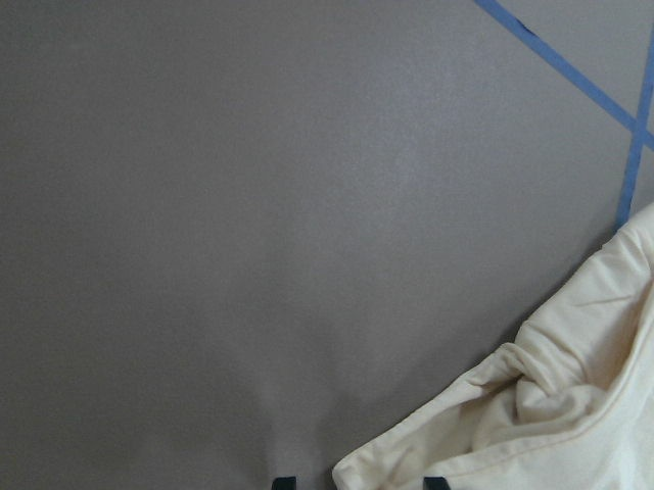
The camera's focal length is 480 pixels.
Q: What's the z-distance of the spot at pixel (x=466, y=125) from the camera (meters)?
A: 0.223 m
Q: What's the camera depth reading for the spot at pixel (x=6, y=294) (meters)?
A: 0.140 m
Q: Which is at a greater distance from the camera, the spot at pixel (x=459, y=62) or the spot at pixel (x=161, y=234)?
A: The spot at pixel (x=459, y=62)
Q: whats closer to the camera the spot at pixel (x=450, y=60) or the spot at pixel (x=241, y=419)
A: The spot at pixel (x=241, y=419)
